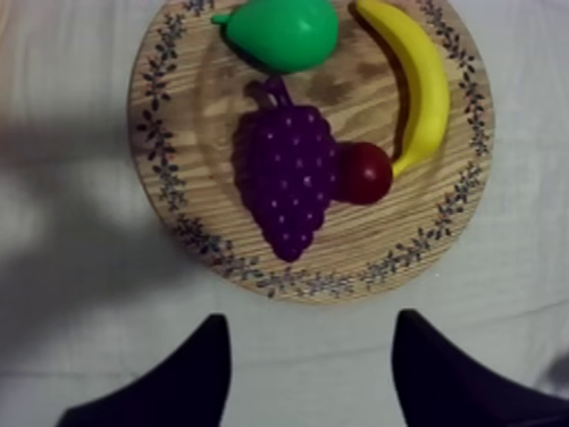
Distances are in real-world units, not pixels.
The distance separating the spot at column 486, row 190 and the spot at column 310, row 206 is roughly 7.7 inches.
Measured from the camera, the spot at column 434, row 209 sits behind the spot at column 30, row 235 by 2.0 inches.
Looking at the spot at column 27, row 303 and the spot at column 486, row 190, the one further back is the spot at column 486, row 190.
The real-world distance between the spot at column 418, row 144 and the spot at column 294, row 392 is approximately 9.5 inches.
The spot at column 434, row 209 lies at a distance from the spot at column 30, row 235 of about 13.9 inches.
